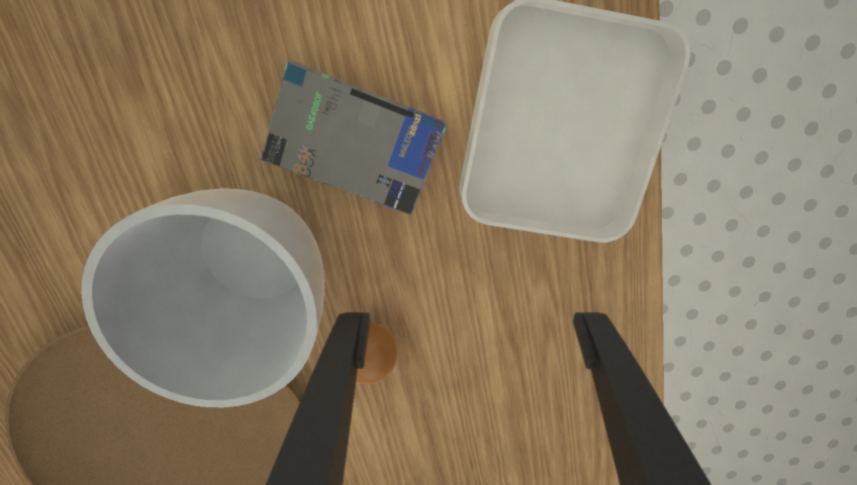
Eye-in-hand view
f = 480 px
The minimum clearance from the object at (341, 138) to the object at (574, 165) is 1.3 centimeters.
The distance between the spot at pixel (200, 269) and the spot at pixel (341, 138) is 10.6 centimeters.
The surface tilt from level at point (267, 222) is 88°.
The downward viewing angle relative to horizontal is 69°.
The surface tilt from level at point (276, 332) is 76°.
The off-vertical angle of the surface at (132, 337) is 4°.
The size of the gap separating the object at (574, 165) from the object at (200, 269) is 7.4 centimeters.
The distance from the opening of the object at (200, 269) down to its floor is 6.9 centimeters.
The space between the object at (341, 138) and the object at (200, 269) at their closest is 1.5 centimeters.
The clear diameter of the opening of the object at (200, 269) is 8.5 centimeters.
